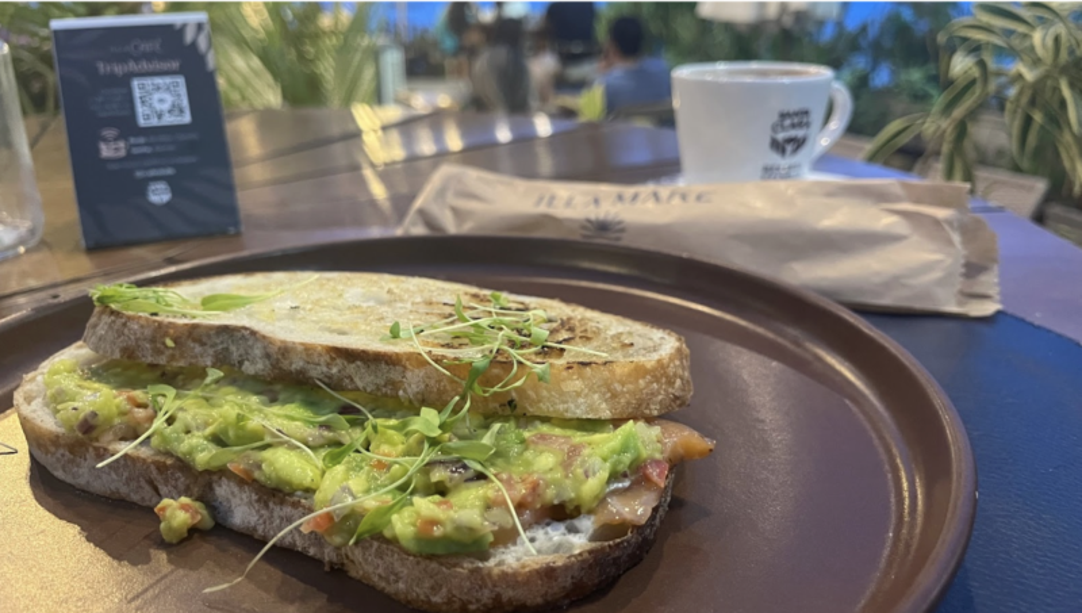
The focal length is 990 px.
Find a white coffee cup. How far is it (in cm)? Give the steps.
Position in the image: (755, 119)
Opposite edges: (676, 126), (852, 107)
Apparent size = √((852 - 676)² + (126 - 107)²) = 177 px
Physical size ≈ 9.0 cm
Depth = focal length · physical size / apparent size = 990 · 9.0 / 177 = 50.3 cm
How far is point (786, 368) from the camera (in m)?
0.34
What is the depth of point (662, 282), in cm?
40.1
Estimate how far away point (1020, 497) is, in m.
0.27
